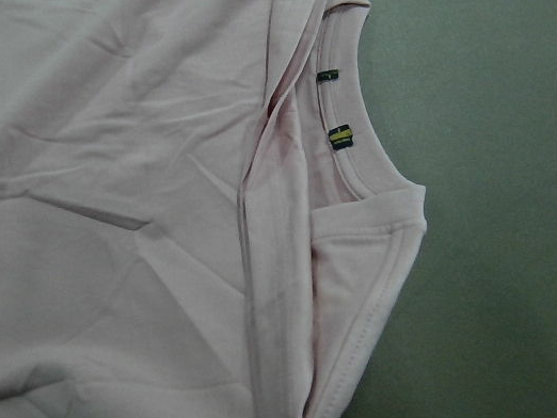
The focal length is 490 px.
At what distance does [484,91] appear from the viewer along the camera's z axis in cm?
29.5

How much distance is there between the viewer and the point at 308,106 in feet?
0.948

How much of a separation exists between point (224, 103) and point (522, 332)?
199mm

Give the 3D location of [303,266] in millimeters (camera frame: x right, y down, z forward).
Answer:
(12, 27, 235)

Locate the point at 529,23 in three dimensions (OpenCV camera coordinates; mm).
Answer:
(155, -115, 312)

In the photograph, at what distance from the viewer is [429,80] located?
0.298m

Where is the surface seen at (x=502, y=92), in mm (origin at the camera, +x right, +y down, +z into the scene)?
(130, -68, 295)

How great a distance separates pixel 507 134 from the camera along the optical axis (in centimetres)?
28.5

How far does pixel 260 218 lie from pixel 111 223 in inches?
3.22

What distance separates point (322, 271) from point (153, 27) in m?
0.193

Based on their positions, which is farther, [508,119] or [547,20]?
[547,20]

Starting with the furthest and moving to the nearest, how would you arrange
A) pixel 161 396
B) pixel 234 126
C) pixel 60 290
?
1. pixel 234 126
2. pixel 60 290
3. pixel 161 396

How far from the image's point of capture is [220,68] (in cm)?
30.0

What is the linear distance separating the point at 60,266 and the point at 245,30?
0.591 feet

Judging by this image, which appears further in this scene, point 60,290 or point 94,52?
point 94,52

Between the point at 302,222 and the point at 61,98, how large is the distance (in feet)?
0.548

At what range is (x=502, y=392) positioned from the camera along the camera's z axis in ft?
0.774

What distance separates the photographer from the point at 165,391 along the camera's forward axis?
0.755 feet

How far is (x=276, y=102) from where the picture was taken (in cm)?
28.3

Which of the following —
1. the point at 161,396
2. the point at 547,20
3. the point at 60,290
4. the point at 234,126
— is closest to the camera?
the point at 161,396

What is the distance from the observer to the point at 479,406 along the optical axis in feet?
0.767

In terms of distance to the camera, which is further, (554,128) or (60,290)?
(554,128)

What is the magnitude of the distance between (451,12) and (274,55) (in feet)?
0.386
